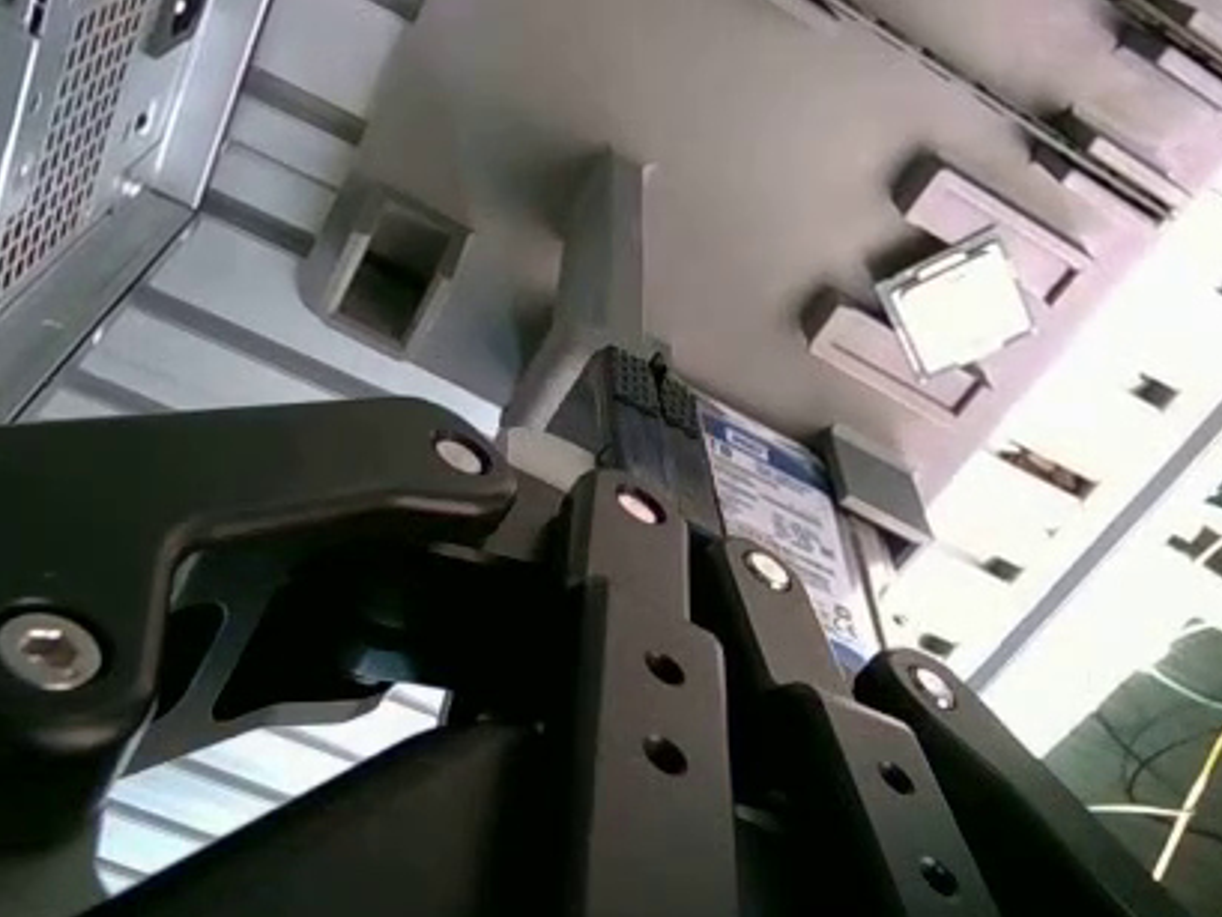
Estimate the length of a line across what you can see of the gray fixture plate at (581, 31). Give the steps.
Real span ≈ 21.6 cm
Edge pixels: (426, 2), (1080, 323)
Span in pixels = √((1080 - 426)² + (323 - 2)²) = 729 px
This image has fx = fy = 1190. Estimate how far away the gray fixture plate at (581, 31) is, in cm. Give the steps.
Depth = focal length · real span / span in pixels = 1190 · 21.6 / 729 = 35.3 cm
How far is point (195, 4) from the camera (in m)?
0.298
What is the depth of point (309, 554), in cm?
10.0
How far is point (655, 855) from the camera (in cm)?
7.5
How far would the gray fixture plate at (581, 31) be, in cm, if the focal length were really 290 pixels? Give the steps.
Depth = focal length · real span / span in pixels = 290 · 21.6 / 729 = 8.6 cm
